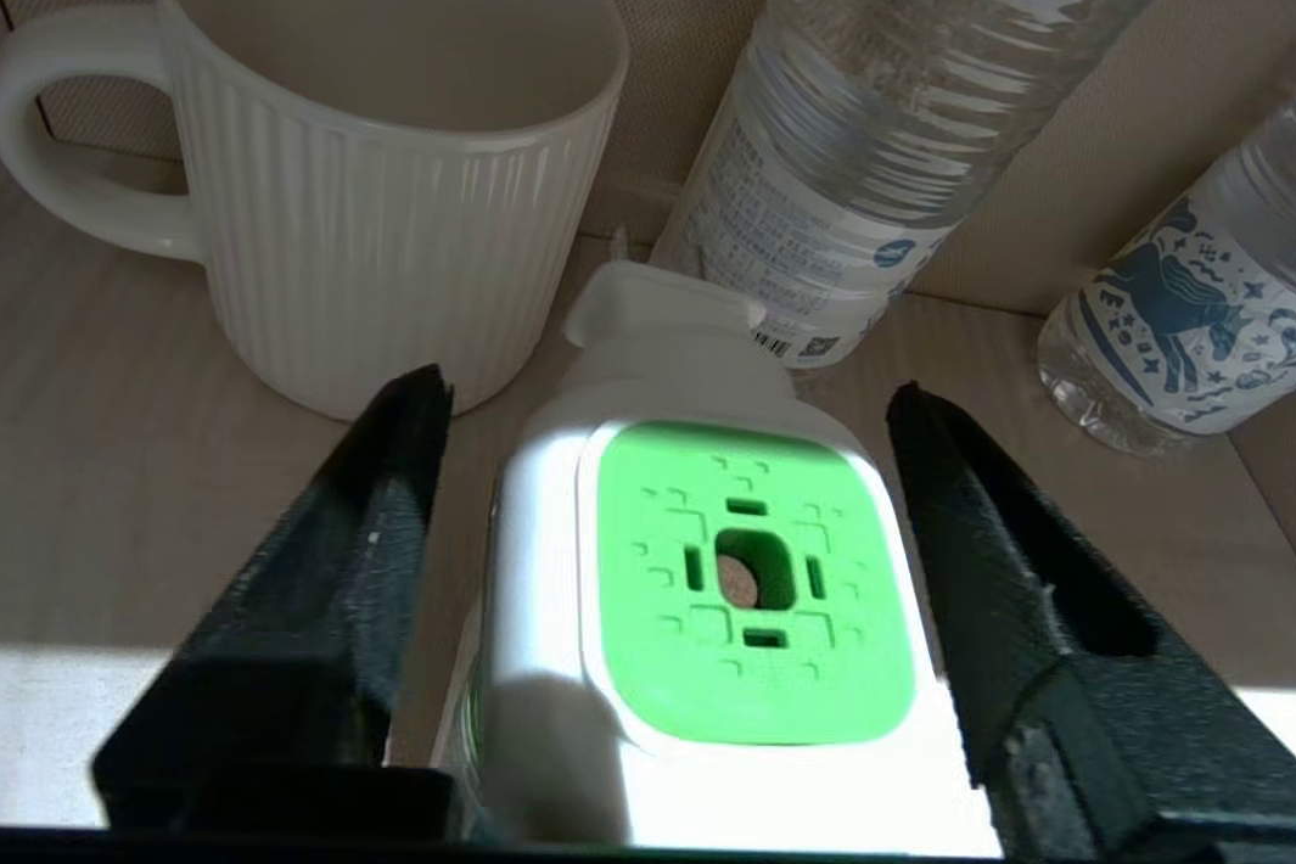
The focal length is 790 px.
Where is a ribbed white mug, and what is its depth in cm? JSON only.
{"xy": [431, 224], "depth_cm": 15.8}
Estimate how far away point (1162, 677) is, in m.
0.072
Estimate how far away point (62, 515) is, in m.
0.176
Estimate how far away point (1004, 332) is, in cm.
31.1
